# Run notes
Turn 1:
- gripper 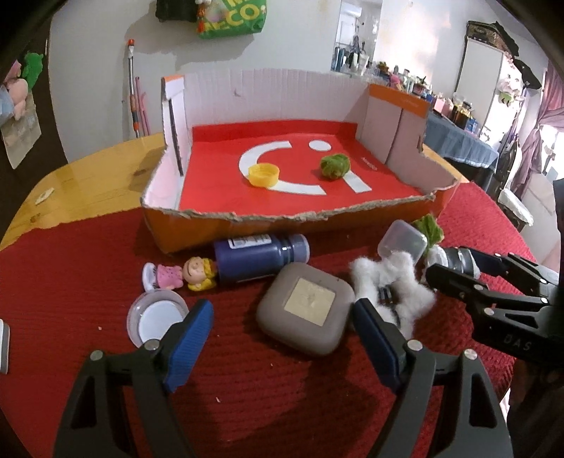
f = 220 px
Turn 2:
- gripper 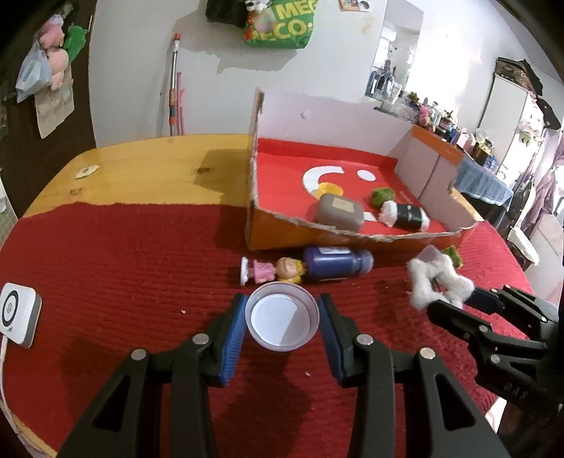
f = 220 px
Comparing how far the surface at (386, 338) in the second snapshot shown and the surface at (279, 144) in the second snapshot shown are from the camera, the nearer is the surface at (386, 338) in the second snapshot shown.
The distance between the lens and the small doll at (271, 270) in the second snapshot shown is 158 mm.
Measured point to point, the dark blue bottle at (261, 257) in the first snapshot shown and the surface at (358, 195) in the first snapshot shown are 132 mm apart.
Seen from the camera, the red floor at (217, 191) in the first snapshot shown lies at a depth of 193 mm.
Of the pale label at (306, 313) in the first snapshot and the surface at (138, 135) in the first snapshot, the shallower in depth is the pale label at (306, 313) in the first snapshot.
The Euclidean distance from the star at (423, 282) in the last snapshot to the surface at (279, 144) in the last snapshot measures 273 mm.
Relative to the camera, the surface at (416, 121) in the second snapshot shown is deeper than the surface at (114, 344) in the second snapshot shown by 919 mm.
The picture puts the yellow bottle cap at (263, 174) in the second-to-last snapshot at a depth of 206 mm.
